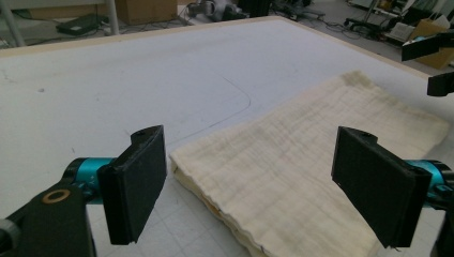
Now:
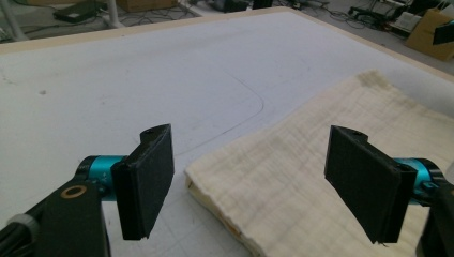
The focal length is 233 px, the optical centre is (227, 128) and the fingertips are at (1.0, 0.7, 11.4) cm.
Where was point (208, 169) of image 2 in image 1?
[192, 154]
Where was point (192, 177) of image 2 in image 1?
[176, 160]
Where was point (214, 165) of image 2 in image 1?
[198, 151]
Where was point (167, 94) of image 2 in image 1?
[159, 93]
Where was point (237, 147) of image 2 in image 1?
[220, 136]
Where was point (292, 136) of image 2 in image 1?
[274, 127]
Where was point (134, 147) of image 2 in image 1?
[123, 148]
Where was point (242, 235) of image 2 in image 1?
[221, 211]
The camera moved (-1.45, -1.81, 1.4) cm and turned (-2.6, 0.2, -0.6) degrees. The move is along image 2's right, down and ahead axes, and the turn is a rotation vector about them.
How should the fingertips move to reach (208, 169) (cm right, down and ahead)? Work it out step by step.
Match in image 1: (192, 154)
Lens distortion: small
Without the rotation = (192, 154) rotated by (2.6, -0.2, 0.6) degrees = (191, 143)
Disparity in y = 143 − 169 = -26 px
Pixels from centre = 143 − 128 = 15 px
Depth = (focal length × move down − pixels from centre × move ahead) / disparity = (233 × (-1.81) − 15 × 1.4) / (-26) = (-421.73 − 21) / (-26) = -442.73 / (-26) = 17.0 cm
Right of the camera = (x − centre x) × depth / focal length = (208 − 227) × 17.0 / 233 = -1.4 cm
Down from the camera = (y − centre y) × depth / focal length = (169 − 128) × 17.0 / 233 = 3.0 cm
Offset = (right, down, depth) − fingertips = (-1.4, 3.0, 17.0) − (1.0, 0.7, 11.4) = (-2.4, 2.3, 5.6) cm
Would closing now pinch that exact spot? no
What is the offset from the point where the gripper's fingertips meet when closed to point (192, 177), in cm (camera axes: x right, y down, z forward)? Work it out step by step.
Match in image 1: (176, 160)
Lens distortion: small
Without the rotation = (176, 160) rotated by (2.6, -0.2, 0.6) degrees = (175, 149)
Disparity in y = 149 − 177 = -28 px
Pixels from centre = 149 − 128 = 21 px
Depth = (focal length × move down − pixels from centre × move ahead) / disparity = (233 × (-1.81) − 21 × 1.4) / (-28) = (-421.73 − 29.4) / (-28) = -451.13 / (-28) = 16.1 cm
Right of the camera = (x − centre x) × depth / focal length = (192 − 227) × 16.1 / 233 = -2.4 cm
Down from the camera = (y − centre y) × depth / focal length = (177 − 128) × 16.1 / 233 = 3.4 cm
Offset = (right, down, depth) − fingertips = (-2.4, 3.4, 16.1) − (1.0, 0.7, 11.4) = (-3.4, 2.7, 4.7) cm
Would closing now pinch that exact spot? no
